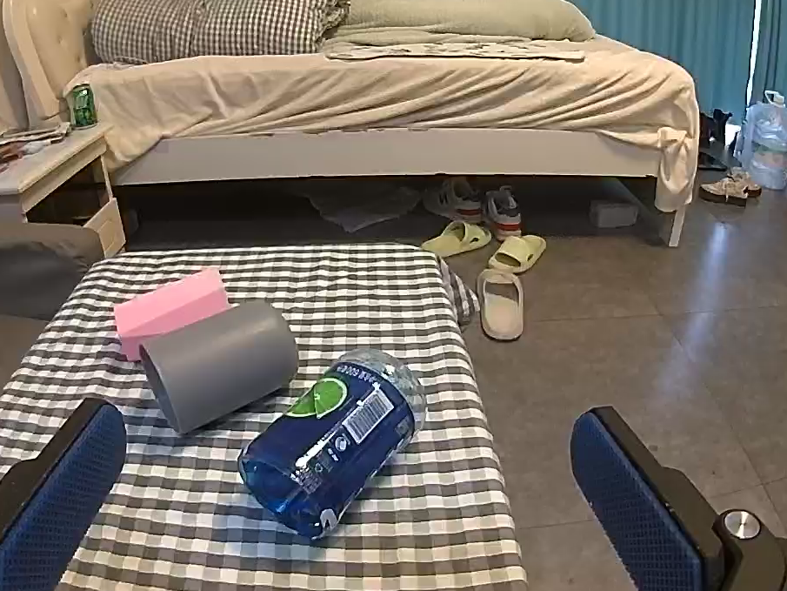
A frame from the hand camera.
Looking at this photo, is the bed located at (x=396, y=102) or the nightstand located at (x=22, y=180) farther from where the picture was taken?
The bed.
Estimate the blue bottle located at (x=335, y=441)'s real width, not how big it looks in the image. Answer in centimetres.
About 6.2 cm.
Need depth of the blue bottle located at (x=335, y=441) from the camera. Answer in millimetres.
About 275 mm.
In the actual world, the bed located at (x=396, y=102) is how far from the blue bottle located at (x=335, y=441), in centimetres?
About 127.7 cm.
